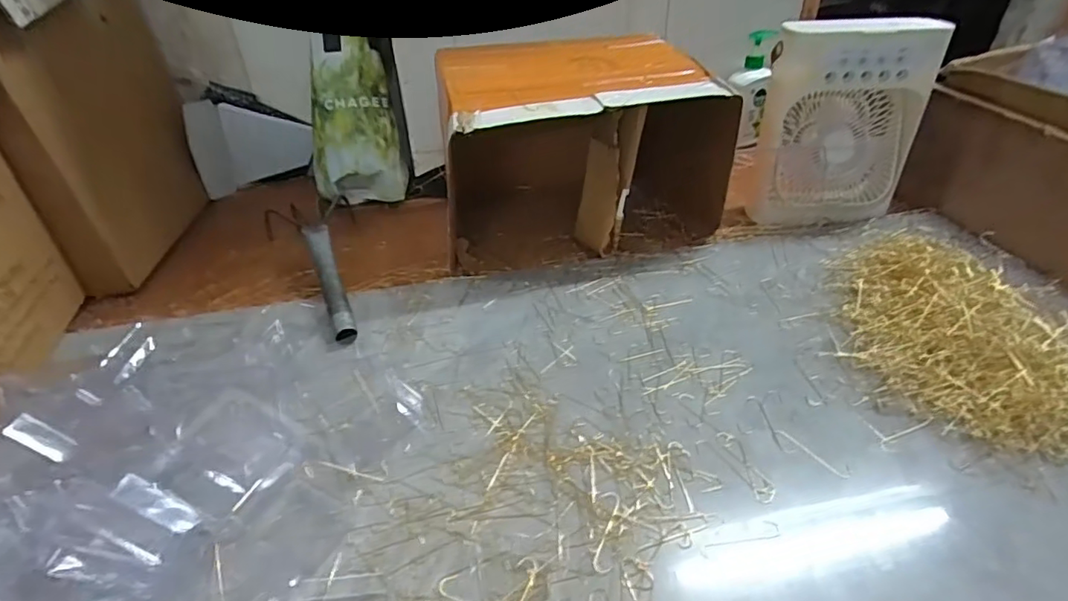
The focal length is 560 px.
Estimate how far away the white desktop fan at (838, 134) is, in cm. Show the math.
Endpoints: (748, 215), (954, 23)
True size ≈ 37.9 cm
Size in the image = √((954 - 748)² + (215 - 23)²) = 282 px
Depth = focal length × true size / size in the image = 560 × 37.9 / 282 = 75.3 cm
